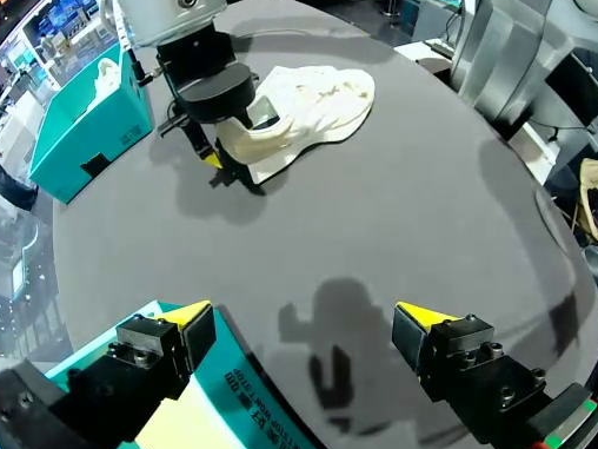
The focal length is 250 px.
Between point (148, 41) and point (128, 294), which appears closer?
point (148, 41)

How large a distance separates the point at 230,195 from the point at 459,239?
0.353 metres

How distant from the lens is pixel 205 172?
389 millimetres

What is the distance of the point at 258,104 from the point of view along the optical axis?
337mm

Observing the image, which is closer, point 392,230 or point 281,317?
point 281,317

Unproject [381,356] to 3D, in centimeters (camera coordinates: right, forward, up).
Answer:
(10.2, 27.2, -16.9)

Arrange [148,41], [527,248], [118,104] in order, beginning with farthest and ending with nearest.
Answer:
[118,104] → [527,248] → [148,41]

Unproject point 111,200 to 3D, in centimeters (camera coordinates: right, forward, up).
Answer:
(-37.5, 39.1, 4.3)

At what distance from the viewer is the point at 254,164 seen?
351 mm

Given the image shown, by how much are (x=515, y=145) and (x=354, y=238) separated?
808 mm

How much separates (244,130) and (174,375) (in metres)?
0.286

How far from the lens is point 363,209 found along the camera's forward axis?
1.127 ft

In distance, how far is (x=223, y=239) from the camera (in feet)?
1.131

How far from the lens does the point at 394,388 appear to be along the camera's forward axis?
25.4cm

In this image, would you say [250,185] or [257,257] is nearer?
[257,257]

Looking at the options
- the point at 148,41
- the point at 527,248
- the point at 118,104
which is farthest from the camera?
the point at 118,104

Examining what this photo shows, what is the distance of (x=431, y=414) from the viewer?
23.0 centimetres

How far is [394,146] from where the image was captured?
1.235ft

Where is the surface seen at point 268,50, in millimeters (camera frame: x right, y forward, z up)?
(-83, 512, 434)

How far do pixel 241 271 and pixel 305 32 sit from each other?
63.2 centimetres

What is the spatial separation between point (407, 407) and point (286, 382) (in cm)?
16.6

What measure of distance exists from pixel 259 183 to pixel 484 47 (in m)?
0.740

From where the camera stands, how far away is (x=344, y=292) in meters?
0.306
